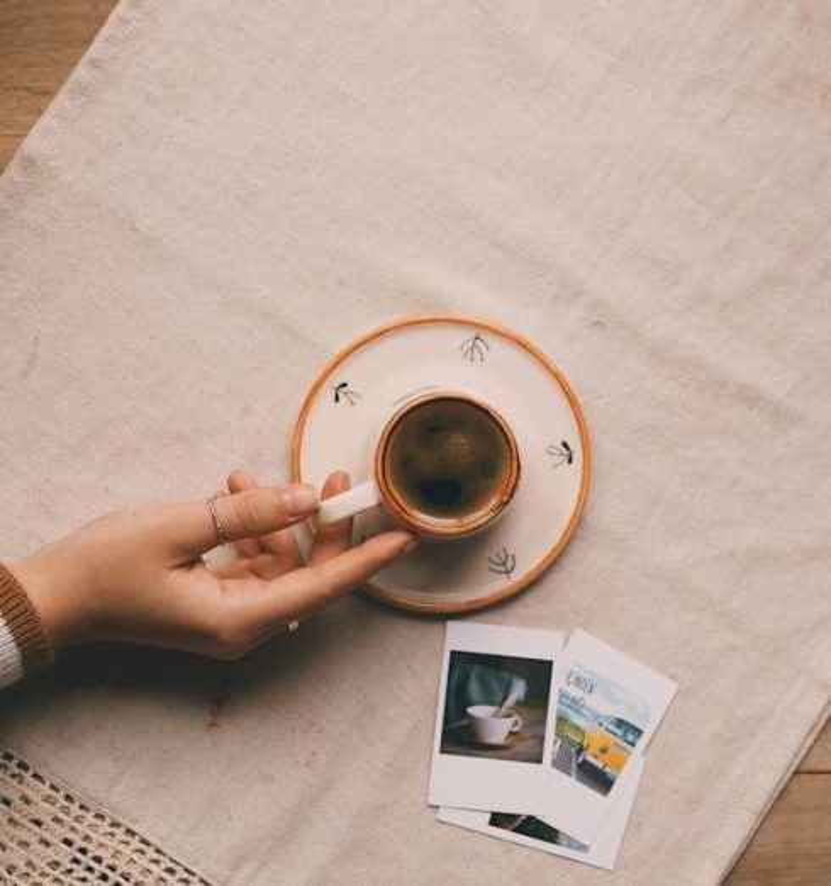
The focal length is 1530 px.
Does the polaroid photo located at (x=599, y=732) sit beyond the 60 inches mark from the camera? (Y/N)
N
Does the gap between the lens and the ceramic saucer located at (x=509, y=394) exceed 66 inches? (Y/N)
N
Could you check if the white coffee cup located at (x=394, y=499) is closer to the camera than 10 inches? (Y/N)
N
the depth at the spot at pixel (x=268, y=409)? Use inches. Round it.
~29 inches
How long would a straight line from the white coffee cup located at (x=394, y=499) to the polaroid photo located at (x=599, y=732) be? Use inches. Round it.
~6 inches
